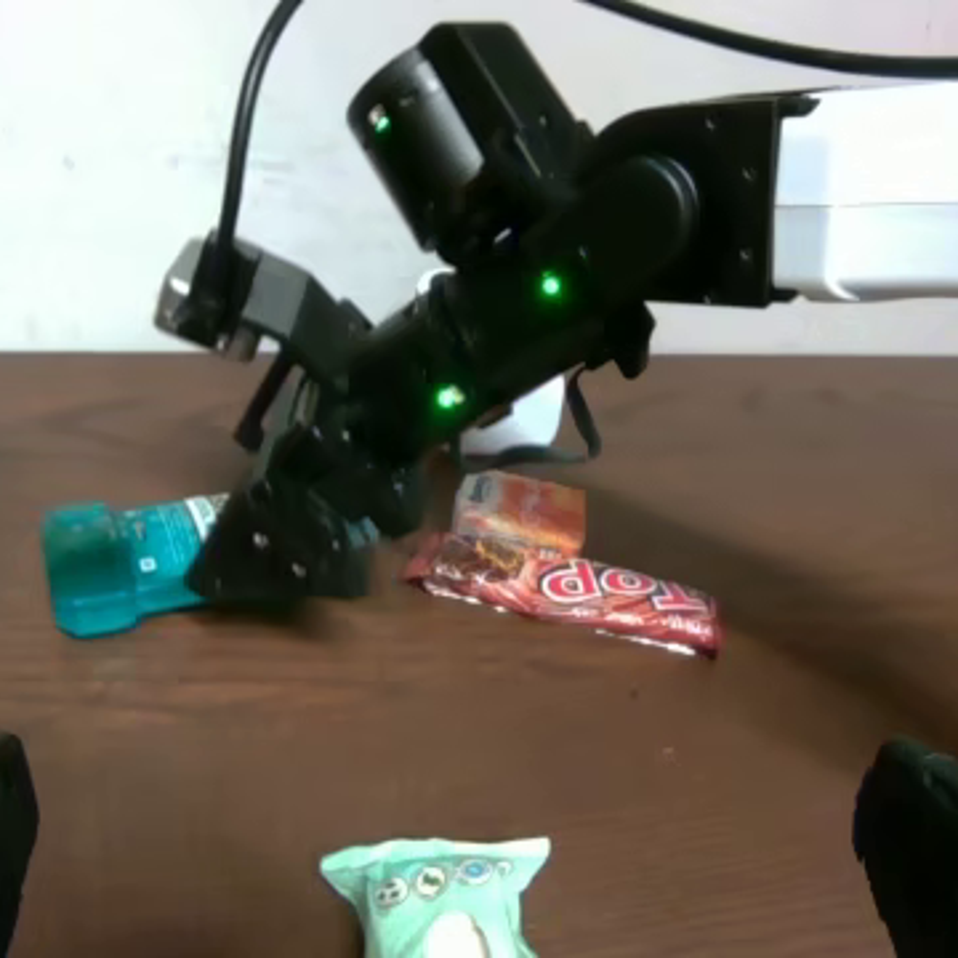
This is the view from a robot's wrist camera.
The gripper must shift which way to line up with the red-orange candy wrapper at (554,586), left or right? Reply in plain English.
Answer:
Right, no doubt.
Along the gripper's axis, how far is the red-orange candy wrapper at (554,586) ahead of the jaws? Reply in plain English.
Answer:
326 mm in the pointing direction.
How long is a straight line from the fingertips to the teal packet at (429,890)? Reply in plain English.
Answer:
It's 235 mm.
